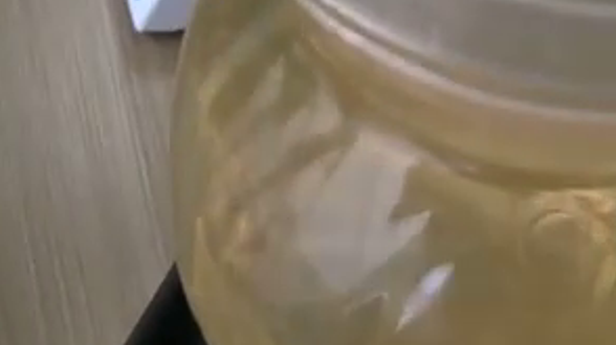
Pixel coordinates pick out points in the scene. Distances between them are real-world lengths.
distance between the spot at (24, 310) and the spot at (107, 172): 9 cm
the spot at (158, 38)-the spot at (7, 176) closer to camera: the spot at (7, 176)
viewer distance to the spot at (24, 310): 36 cm
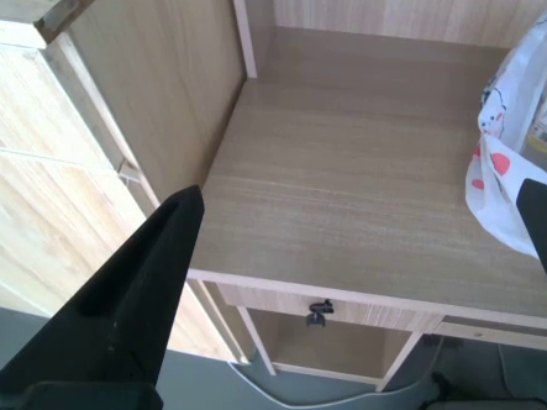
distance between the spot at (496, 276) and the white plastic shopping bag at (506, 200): 8 cm
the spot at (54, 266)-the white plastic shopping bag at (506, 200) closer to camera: the white plastic shopping bag at (506, 200)
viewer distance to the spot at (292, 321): 102 cm
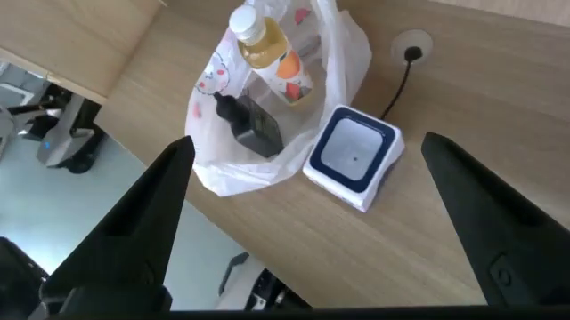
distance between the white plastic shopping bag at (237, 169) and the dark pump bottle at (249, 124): 6 cm
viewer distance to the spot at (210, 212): 49 cm
